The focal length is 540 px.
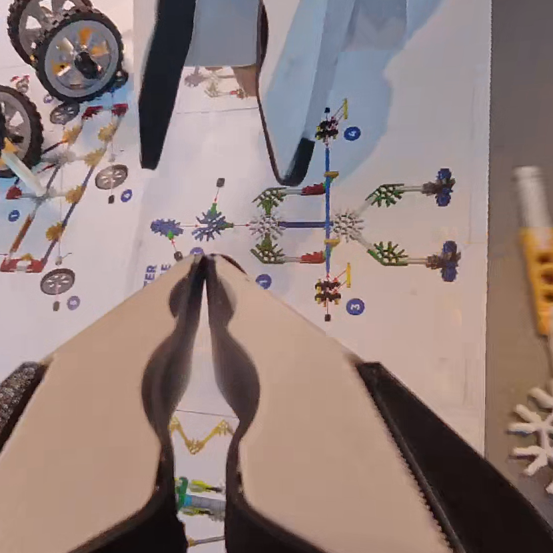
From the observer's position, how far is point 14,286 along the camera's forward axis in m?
0.245

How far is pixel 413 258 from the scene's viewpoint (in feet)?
0.702

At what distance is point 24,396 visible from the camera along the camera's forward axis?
0.083 m

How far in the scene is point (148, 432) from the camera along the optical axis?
0.258 feet

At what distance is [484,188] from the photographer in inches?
8.63
